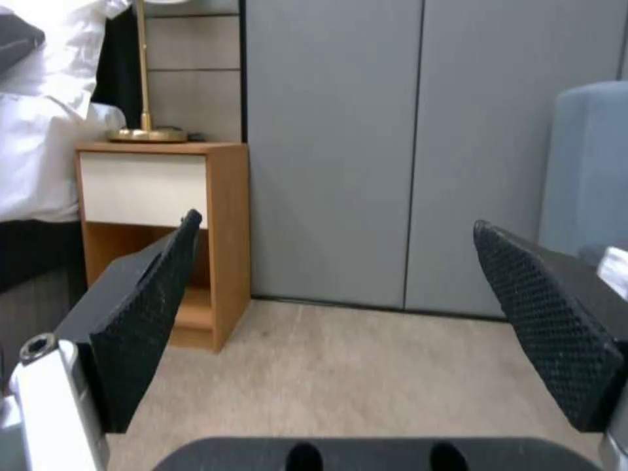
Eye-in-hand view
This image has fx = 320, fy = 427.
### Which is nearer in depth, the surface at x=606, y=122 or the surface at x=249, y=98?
the surface at x=606, y=122

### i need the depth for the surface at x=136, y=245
108.2 cm

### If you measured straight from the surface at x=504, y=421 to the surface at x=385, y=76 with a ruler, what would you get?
75.7 cm

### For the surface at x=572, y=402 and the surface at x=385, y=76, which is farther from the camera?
the surface at x=385, y=76

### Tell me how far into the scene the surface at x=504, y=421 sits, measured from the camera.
67.3 cm

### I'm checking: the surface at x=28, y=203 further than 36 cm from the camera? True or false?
true

